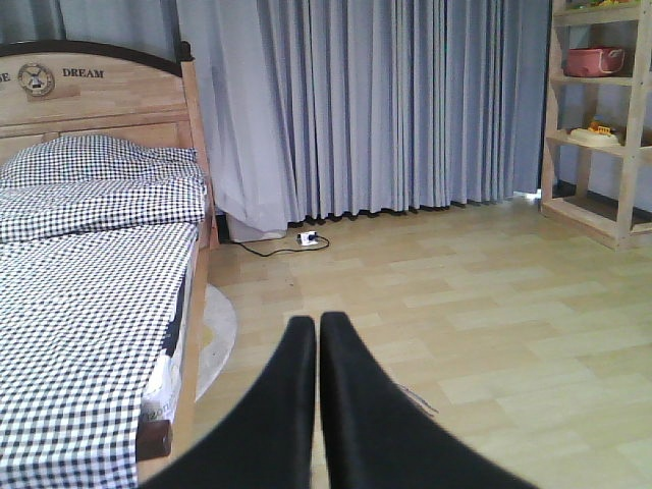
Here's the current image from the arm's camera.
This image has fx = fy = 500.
Quick check: how far is the bed near <93, 307> from the spot near <626, 151>?
2.40 m

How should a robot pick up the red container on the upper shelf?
Grip its sides and keep it level

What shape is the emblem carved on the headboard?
Round

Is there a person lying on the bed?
No, nobody is lying on the bed.

Of the bed near <93, 307> and the spot near <626, 151>, which one is farther from the camera?
the spot near <626, 151>

